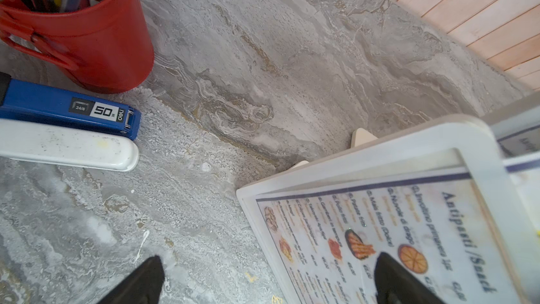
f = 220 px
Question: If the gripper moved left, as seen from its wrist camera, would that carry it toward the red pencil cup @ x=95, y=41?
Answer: yes

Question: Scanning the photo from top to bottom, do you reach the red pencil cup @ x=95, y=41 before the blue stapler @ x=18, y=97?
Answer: yes

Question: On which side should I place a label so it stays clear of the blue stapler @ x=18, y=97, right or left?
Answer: right

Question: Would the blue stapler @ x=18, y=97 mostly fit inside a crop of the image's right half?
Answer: no

